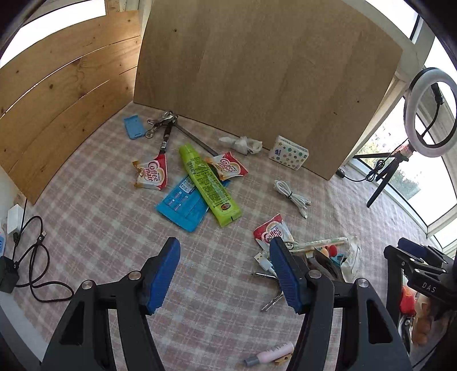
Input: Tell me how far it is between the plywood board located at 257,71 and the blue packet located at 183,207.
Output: 28.3 cm
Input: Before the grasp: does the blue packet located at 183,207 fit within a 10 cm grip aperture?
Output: yes
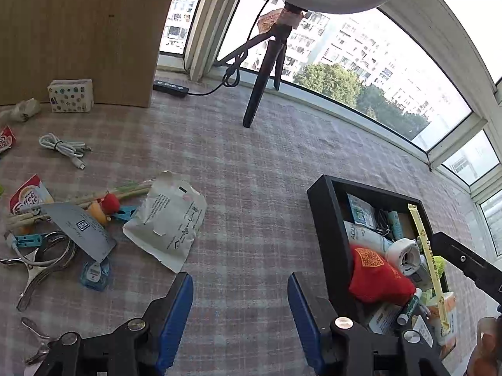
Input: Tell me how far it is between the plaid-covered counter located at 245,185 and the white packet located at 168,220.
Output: 13.1 cm
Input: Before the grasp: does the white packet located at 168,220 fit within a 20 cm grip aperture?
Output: yes
